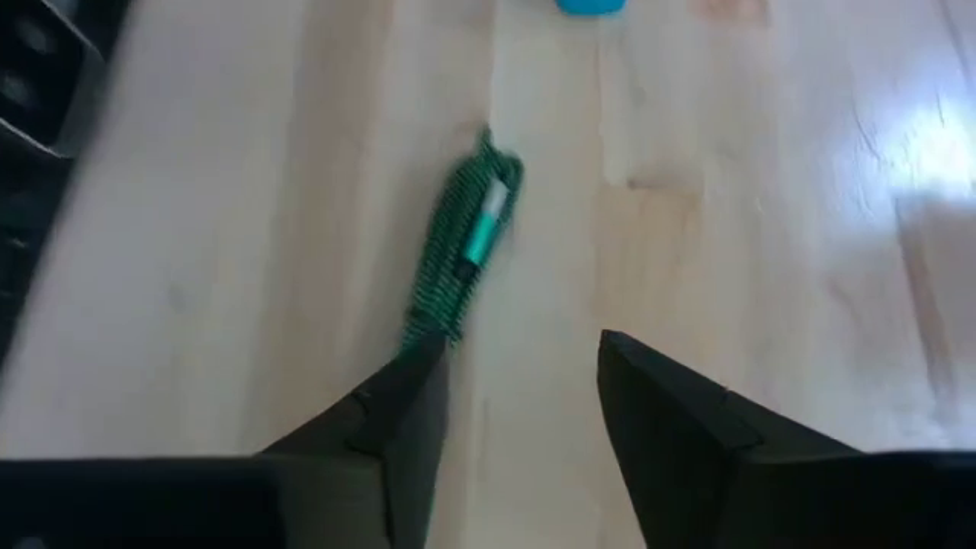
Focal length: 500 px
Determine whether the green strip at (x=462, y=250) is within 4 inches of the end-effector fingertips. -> Yes.
